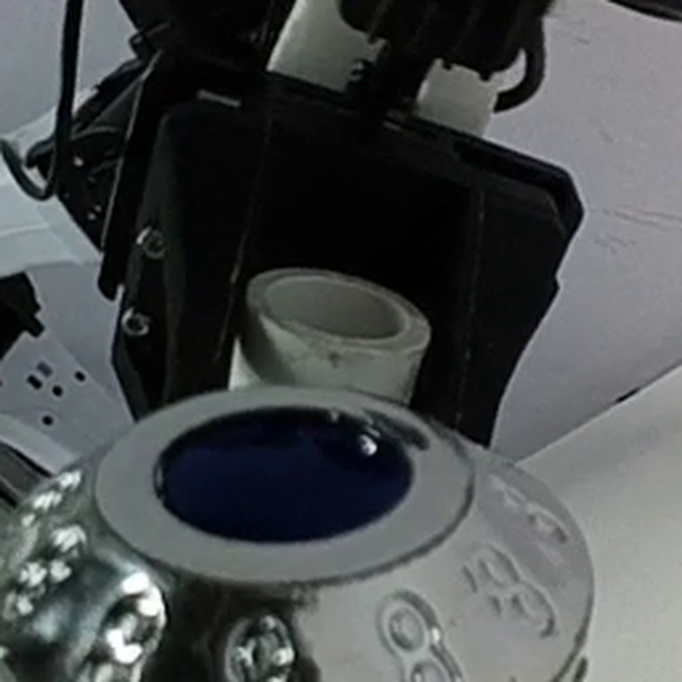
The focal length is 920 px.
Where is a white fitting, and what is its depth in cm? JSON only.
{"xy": [317, 327], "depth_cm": 15.4}
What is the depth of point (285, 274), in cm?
16.4
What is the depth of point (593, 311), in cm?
65.9
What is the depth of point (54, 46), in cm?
59.6
